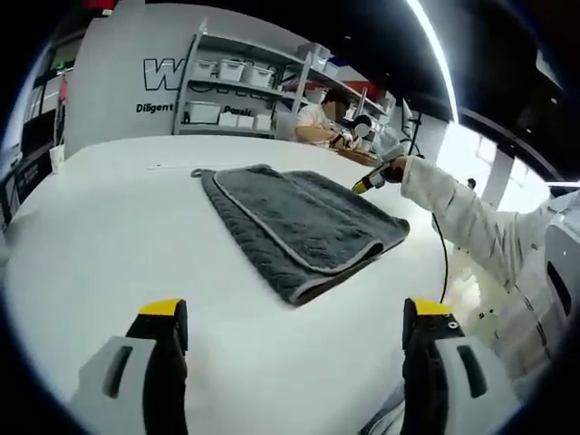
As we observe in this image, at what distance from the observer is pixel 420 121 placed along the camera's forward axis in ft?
5.188

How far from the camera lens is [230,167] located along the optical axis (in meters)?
0.499

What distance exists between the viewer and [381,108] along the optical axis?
356.0 cm

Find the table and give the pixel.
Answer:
(100,226)

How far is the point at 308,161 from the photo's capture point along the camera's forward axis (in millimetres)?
806

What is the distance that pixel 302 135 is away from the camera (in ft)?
4.695

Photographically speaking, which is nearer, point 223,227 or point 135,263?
point 135,263

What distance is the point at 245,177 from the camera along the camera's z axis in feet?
1.291

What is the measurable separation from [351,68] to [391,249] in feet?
15.391

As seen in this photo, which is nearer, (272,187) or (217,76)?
(272,187)

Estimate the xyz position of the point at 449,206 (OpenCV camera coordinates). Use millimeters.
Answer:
(335, -25, 313)

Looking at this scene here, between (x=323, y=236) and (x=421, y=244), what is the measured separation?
0.908 feet

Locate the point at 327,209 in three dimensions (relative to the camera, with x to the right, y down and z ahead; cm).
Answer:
(6.1, -1.4, 34.1)

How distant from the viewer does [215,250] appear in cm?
21.5

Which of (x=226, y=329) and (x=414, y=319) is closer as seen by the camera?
(x=414, y=319)

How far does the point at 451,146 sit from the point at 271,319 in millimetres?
6022

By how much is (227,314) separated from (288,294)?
6.2 centimetres

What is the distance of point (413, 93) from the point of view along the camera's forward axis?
344.7 cm

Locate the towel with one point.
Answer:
(299,222)
